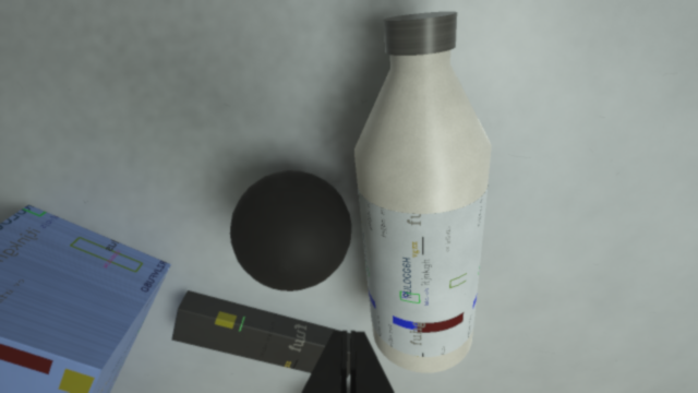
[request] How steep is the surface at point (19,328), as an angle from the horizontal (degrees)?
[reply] 90
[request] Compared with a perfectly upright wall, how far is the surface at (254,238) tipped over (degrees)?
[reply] 54
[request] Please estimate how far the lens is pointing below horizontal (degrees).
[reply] 60
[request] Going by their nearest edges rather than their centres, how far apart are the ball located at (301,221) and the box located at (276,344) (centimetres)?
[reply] 7
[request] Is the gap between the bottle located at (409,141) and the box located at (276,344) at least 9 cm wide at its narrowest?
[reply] no
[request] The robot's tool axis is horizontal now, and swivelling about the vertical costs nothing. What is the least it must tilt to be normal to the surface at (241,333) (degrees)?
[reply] 90
